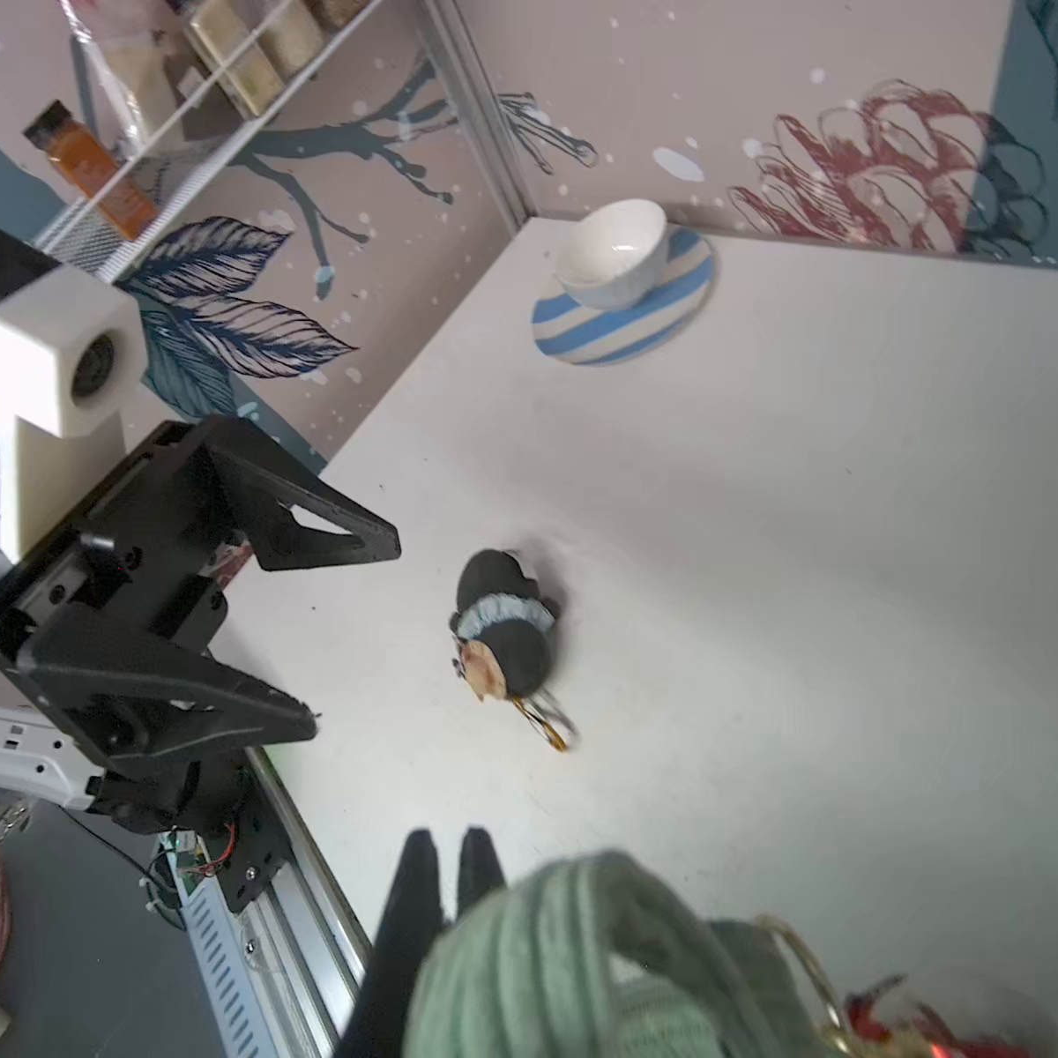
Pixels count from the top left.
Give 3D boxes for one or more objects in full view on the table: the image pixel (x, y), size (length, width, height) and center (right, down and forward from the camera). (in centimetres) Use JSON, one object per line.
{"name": "small black doll", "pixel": [502, 625], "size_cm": [12.6, 6.9, 6.7], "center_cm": [-1.6, 8.9, 49.0]}

